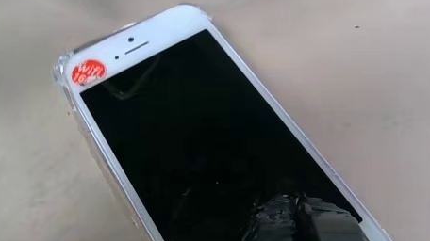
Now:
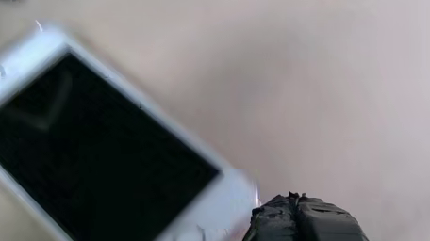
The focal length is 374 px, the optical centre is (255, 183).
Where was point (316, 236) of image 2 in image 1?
on the gripper
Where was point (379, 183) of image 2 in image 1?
out of view
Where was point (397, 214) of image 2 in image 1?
out of view
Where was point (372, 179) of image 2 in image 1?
out of view
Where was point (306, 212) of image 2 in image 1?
on the gripper
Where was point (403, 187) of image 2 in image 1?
out of view
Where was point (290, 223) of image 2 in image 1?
on the gripper
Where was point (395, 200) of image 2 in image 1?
out of view
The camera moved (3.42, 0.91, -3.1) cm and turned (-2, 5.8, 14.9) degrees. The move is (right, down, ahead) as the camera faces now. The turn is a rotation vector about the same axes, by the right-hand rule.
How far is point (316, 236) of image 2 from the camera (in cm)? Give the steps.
In image 1: it moves with the camera, so can't triangulate
Depth by eye ≈ 7.0 cm
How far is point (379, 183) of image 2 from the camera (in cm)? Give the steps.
In image 1: out of view, so can't triangulate
Depth by eye ≈ 13.3 cm
